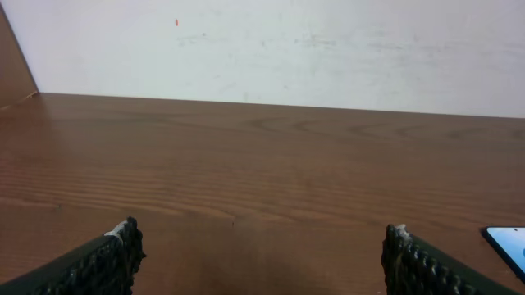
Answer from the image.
In 3D, how far are the fingertips from the phone at (505, 237)? A rough figure will do. Write numbers in words.
thirty-five centimetres
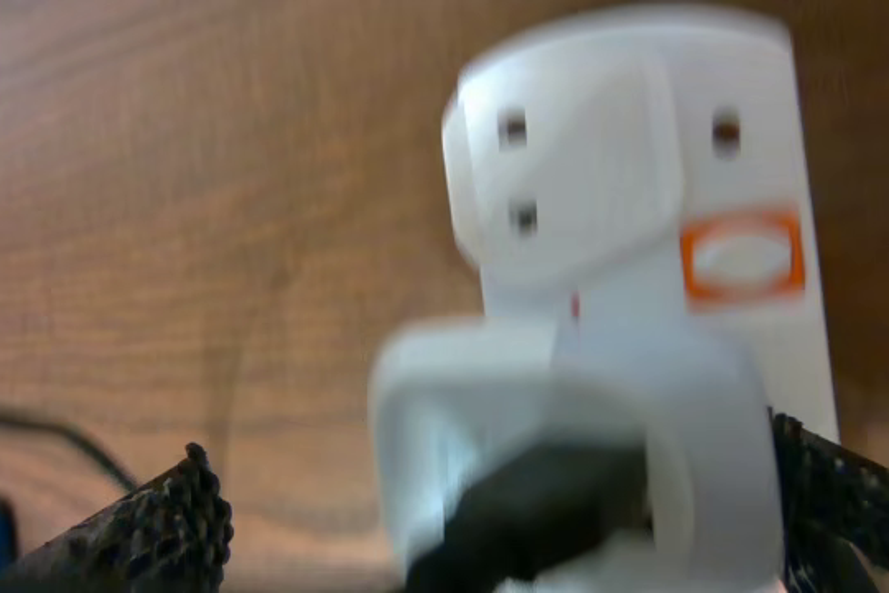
In 3D, how far are the fingertips from the black connector at (540, 513)? A rough figure will do. Write numbers in words.
five centimetres
